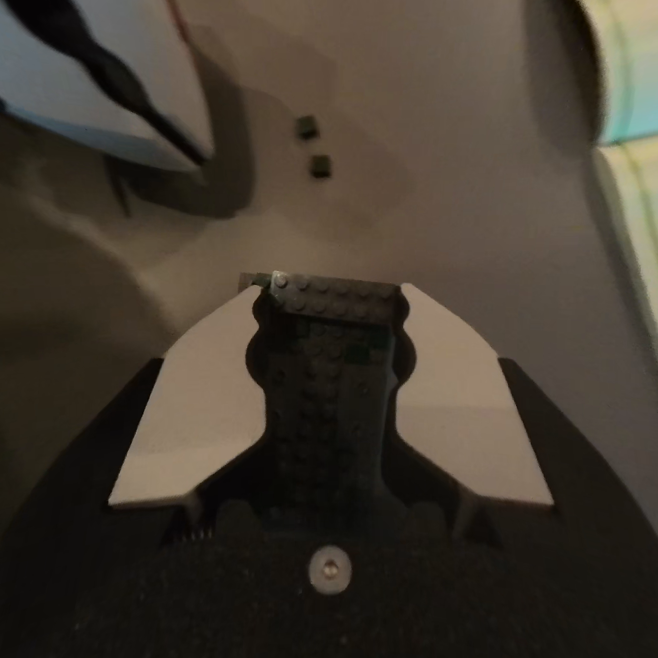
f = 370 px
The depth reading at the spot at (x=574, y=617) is 1.8 inches.
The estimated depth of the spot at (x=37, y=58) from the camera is 4.1 inches.
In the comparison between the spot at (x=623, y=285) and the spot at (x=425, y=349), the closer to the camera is the spot at (x=425, y=349).
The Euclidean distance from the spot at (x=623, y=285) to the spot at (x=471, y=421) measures 4.7 inches.
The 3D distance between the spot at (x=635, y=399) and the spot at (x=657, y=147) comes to 4.0 inches.
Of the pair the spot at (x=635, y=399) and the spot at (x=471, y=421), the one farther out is the spot at (x=635, y=399).
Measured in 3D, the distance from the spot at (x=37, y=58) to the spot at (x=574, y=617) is 6.7 inches.
